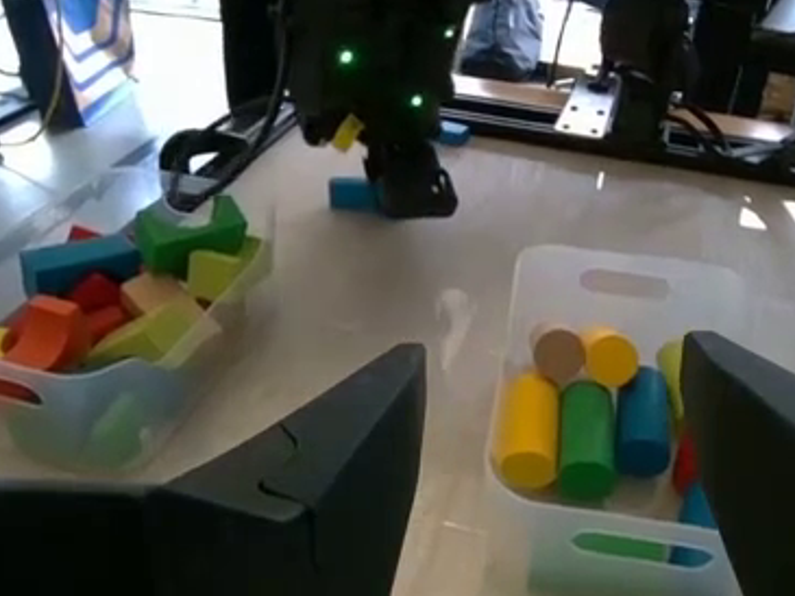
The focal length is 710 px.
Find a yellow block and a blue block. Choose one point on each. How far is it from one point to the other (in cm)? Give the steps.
Yellow block: at (528, 427), depth ≈ 37.7 cm
Blue block: at (57, 264), depth ≈ 41.4 cm
Offset in the image plane ≈ 28.7 cm
Depth offset = 41.4 − 37.7 = 3.7 cm
Total distance = √(offset in the image plane² + depth offset²) = √(28.7² + 3.7²) = 28.9 cm
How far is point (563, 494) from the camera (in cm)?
37.4
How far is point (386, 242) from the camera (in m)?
0.583
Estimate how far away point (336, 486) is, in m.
0.062
